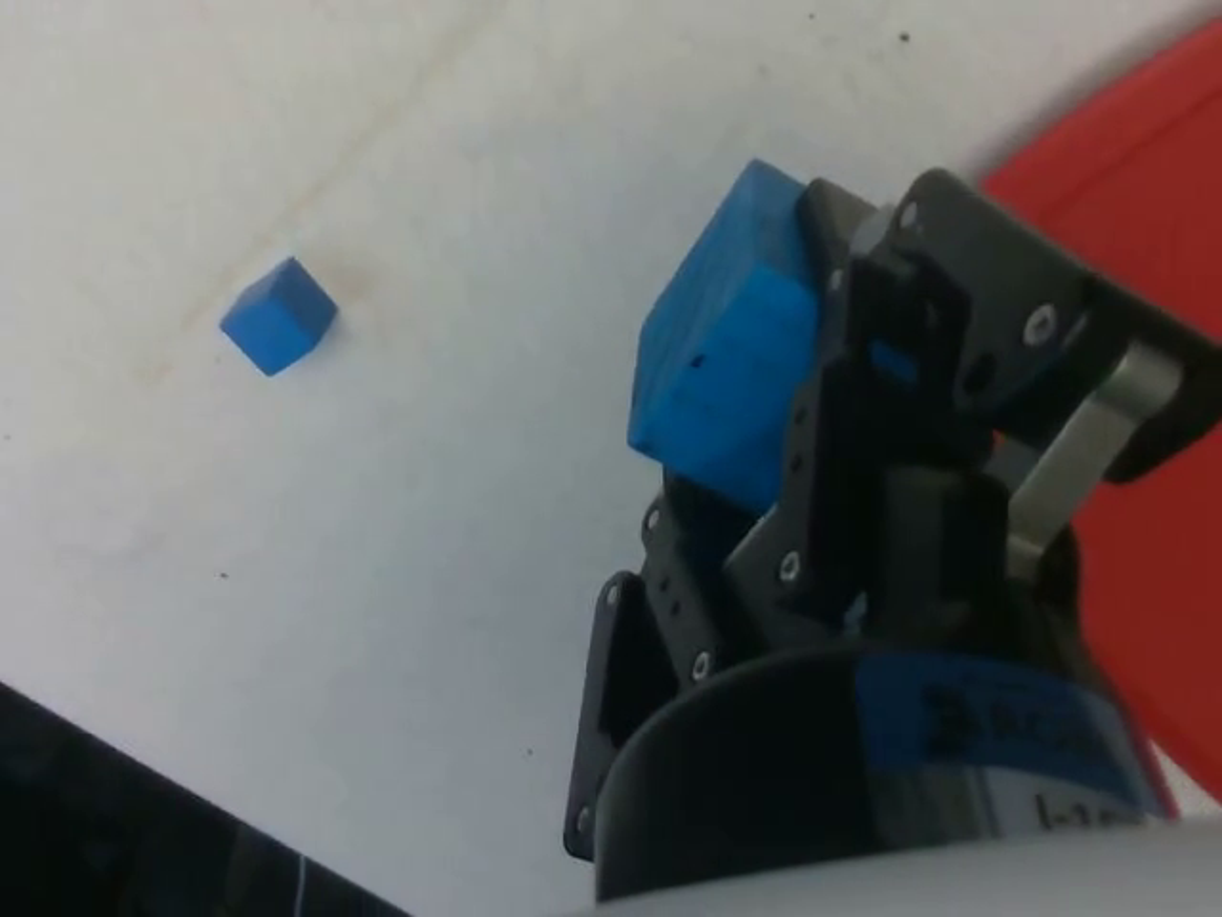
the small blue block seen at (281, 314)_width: 4 centimeters.
